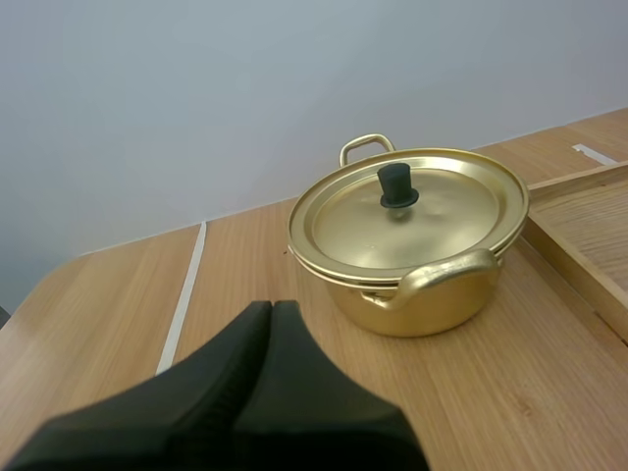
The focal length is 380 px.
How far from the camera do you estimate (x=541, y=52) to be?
1.419 feet

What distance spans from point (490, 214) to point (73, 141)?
44.4 cm

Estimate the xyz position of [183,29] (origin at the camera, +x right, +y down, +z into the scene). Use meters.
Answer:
(-0.139, -0.207, 0.383)

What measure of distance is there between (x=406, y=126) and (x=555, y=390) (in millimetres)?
335

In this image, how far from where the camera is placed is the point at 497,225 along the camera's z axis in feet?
0.784

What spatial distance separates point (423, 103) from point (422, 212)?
242 millimetres

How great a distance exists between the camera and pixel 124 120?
425 mm

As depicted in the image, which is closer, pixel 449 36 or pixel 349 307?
pixel 349 307

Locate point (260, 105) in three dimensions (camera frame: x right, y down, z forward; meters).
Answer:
(-0.069, -0.147, 0.433)

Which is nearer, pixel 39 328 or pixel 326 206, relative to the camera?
pixel 326 206

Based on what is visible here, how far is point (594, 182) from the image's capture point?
34.4cm

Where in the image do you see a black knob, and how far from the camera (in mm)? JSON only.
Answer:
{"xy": [397, 185], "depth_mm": 263}

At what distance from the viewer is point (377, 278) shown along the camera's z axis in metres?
0.220

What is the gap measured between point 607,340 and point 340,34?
1.184 ft

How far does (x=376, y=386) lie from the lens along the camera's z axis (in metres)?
0.247

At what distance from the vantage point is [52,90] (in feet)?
1.313

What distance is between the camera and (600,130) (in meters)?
0.452

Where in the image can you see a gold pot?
(422, 265)

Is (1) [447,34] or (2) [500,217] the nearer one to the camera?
(2) [500,217]
